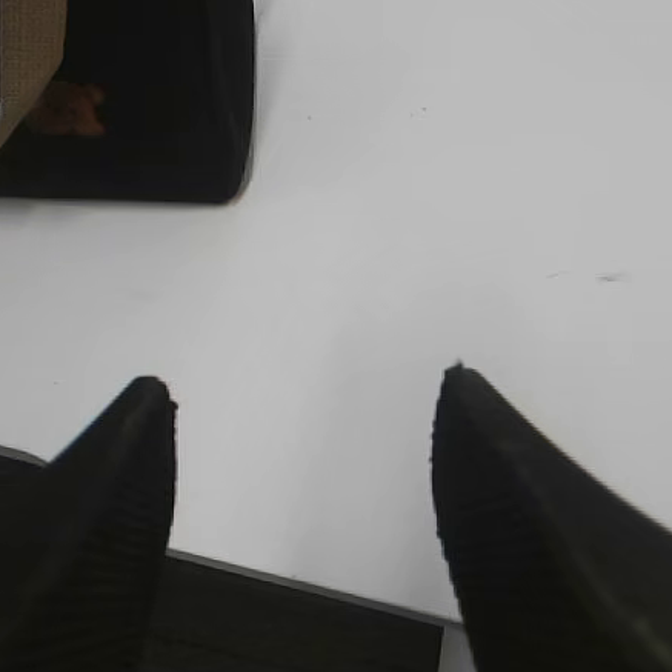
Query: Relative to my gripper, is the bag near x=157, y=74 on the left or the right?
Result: left
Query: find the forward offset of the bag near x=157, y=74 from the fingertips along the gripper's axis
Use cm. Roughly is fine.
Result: 25 cm
